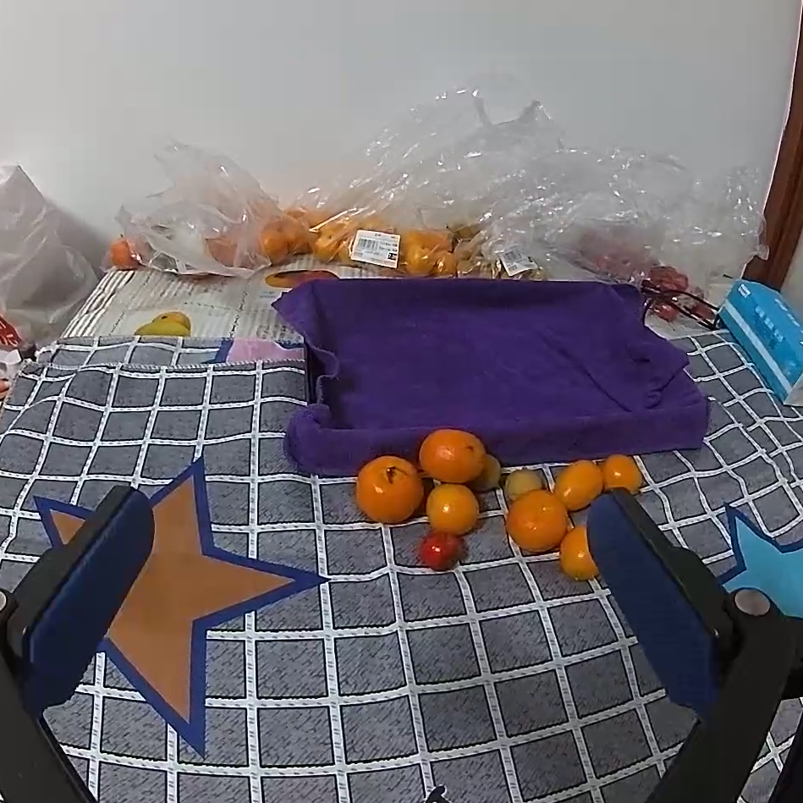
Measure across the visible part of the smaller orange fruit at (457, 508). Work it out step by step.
Actual span ≈ 3.3 cm
Endpoints: (425, 507), (478, 510)
Span in pixels = √((478 − 425)² + (510 − 507)²) = 53 px
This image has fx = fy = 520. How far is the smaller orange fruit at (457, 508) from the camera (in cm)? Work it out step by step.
Depth = focal length × actual span ÷ span in pixels = 520 × 3.3 ÷ 53 = 32.4 cm
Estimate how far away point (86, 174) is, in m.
0.608
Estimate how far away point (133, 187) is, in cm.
62.5
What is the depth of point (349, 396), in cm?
41.0
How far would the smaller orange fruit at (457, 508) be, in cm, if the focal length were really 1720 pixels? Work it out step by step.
Depth = focal length × actual span ÷ span in pixels = 1720 × 3.3 ÷ 53 = 107.1 cm
